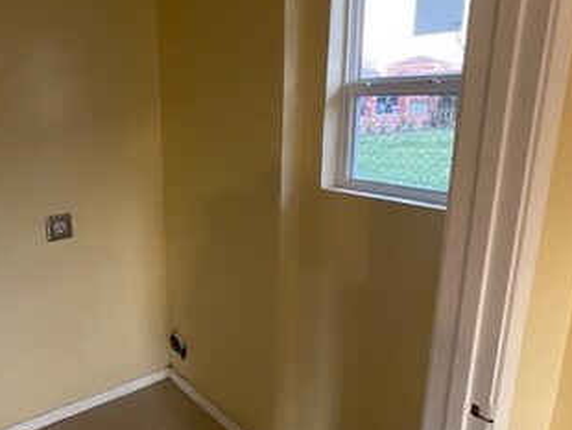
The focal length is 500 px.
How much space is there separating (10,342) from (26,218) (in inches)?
21.9

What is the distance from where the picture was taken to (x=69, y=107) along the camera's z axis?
1968 mm

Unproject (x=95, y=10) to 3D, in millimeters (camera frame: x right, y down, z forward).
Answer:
(-805, -854, 1963)

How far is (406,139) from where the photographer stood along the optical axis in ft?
5.49

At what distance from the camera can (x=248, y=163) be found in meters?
1.89

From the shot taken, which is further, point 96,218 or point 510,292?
point 96,218

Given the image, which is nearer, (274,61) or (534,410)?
(534,410)

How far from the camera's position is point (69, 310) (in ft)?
7.12

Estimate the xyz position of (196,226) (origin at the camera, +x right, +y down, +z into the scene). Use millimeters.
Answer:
(-424, 51, 2229)

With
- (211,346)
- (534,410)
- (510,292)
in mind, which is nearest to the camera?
(510,292)

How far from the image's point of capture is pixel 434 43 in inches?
61.7

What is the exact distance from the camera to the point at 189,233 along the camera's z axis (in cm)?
228

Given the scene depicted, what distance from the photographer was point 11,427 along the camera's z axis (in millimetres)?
2072

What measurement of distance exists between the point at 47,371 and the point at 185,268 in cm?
80

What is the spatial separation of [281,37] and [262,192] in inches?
21.4

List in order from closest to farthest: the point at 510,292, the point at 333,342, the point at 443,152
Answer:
the point at 510,292
the point at 443,152
the point at 333,342

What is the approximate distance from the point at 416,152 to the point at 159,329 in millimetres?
1629

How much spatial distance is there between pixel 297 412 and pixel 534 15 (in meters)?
1.72

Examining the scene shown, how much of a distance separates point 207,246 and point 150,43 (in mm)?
951

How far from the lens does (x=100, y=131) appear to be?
2092mm

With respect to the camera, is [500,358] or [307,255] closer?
[500,358]

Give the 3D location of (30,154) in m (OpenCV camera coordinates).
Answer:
(-1.06, -0.25, 1.89)

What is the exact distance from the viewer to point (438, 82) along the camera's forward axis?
1554 mm
